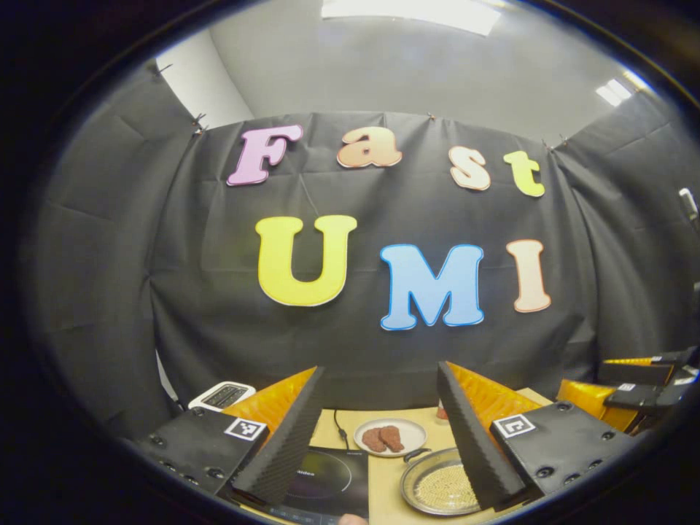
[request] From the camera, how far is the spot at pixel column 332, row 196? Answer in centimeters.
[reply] 82.6
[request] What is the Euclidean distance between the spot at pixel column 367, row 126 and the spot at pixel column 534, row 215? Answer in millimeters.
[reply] 918
